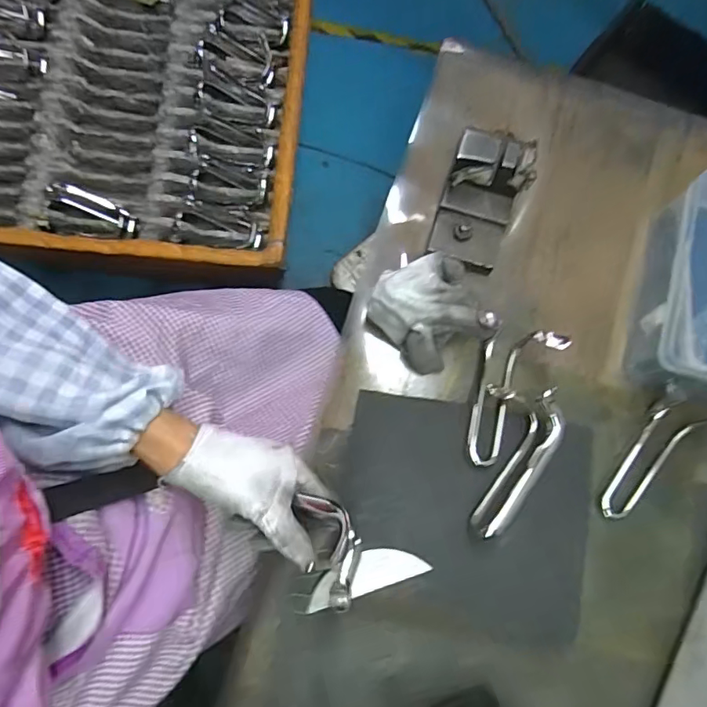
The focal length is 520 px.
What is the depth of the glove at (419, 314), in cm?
43.3
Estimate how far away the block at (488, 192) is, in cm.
44.9
